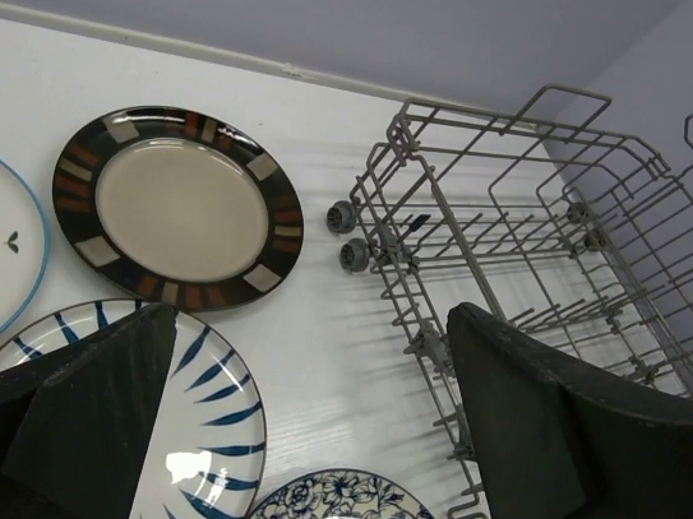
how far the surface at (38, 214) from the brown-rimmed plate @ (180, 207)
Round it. Measured in 3D, the distance from the surface at (38, 214) to the brown-rimmed plate @ (180, 207) is 12 centimeters.
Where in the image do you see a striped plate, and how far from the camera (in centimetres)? (207, 415), 38 centimeters
